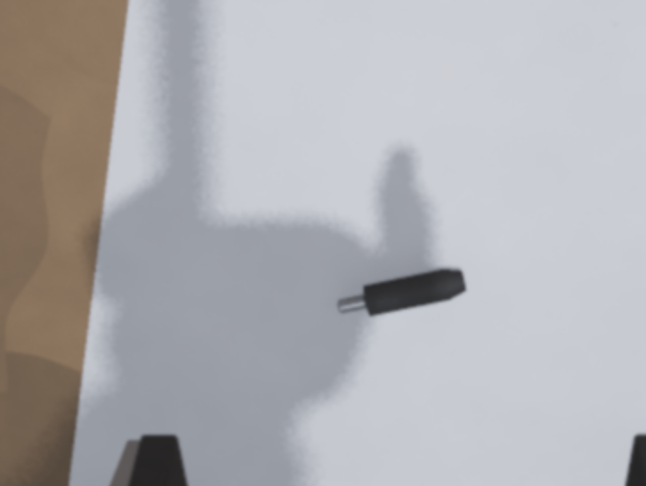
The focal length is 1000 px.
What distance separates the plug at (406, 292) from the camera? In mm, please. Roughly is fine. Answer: Somewhere near 367 millimeters.
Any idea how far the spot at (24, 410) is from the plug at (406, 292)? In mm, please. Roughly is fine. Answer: My estimate is 166 millimeters.
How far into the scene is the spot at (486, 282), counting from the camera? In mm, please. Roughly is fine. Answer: About 376 millimeters.
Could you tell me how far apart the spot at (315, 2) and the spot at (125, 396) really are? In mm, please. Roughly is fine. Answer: My estimate is 177 millimeters.
